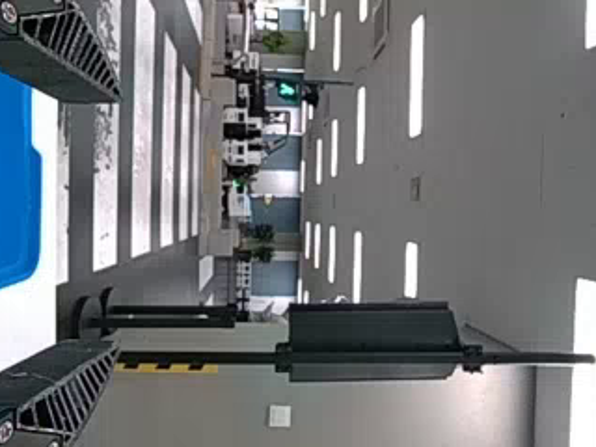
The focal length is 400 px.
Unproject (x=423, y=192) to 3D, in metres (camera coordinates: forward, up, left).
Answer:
(4.178, 0.313, -1.266)

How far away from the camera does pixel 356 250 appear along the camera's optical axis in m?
6.52

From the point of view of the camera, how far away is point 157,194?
3682mm

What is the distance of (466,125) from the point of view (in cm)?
336.7

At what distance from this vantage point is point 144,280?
327.3 centimetres

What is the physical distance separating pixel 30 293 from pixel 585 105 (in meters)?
2.60

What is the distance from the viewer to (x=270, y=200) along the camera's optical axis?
393.83 inches

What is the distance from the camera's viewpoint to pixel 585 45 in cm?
219.4

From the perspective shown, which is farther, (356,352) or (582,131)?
(582,131)

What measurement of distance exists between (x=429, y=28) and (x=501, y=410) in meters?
3.48

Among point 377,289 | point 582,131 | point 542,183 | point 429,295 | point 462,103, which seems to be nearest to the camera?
point 582,131

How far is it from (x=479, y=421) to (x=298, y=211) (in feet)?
25.99

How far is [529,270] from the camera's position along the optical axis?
2.59 m

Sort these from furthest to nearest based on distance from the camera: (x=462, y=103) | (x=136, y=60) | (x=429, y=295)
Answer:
1. (x=429, y=295)
2. (x=462, y=103)
3. (x=136, y=60)

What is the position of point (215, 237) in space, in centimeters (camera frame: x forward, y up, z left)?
(609.1, -21.3, 127.0)

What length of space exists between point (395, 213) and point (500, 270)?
7.011 feet

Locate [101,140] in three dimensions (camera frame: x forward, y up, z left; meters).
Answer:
(2.389, 0.510, 1.207)

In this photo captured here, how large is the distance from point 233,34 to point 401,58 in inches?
155.25

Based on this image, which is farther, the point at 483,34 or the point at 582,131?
the point at 483,34

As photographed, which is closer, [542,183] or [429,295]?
[542,183]

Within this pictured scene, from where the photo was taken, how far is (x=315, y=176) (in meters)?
9.40

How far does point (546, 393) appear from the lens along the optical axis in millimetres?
2402

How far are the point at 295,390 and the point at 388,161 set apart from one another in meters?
3.62
